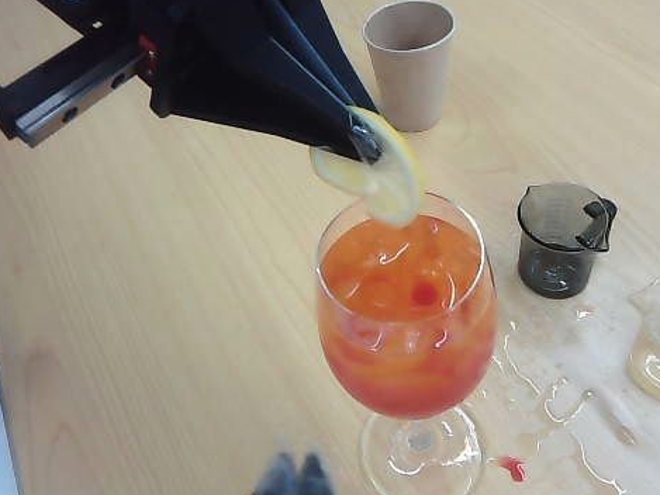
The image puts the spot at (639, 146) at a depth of 0.522 metres.
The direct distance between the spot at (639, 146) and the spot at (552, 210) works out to 0.148 metres.
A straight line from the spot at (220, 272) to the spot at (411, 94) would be 0.215 metres long.
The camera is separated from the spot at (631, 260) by 0.456 metres.
